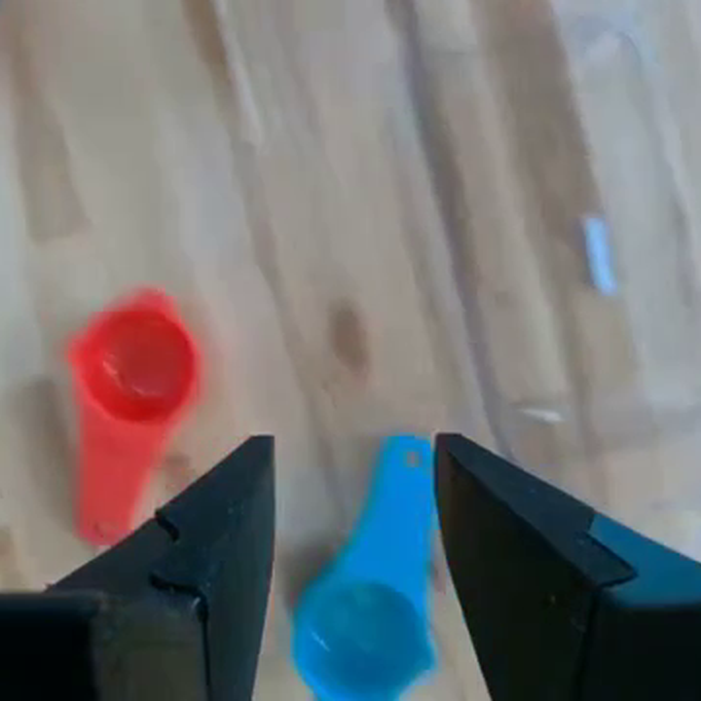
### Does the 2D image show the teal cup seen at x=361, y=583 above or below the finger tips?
below

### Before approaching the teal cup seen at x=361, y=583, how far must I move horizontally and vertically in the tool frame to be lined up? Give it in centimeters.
1.7 cm to the right, then 15.6 cm down

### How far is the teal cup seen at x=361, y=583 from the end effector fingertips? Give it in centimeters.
~21.8 cm

